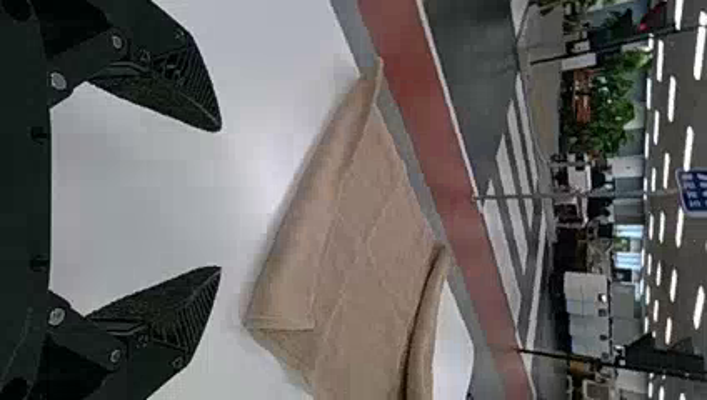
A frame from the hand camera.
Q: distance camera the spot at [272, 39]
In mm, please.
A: It's 365 mm away.
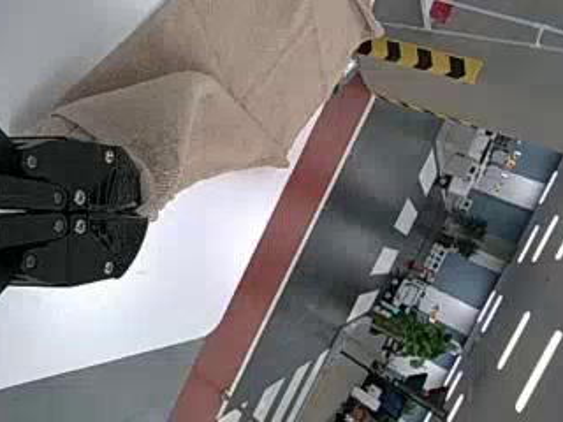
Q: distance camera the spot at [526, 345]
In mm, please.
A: It's 6613 mm away.
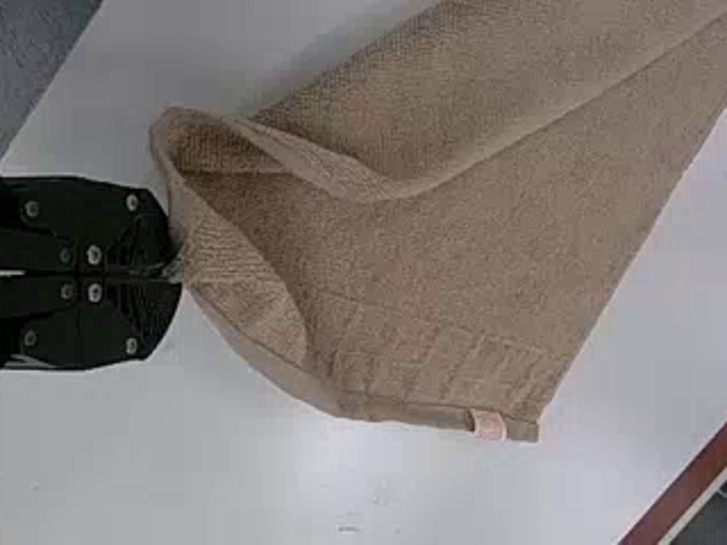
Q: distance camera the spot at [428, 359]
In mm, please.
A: It's 343 mm away.
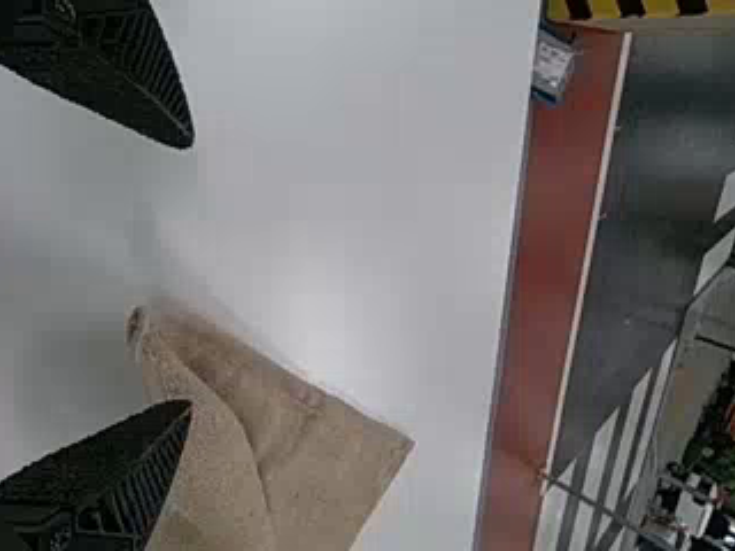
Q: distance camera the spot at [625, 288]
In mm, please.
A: It's 3727 mm away.
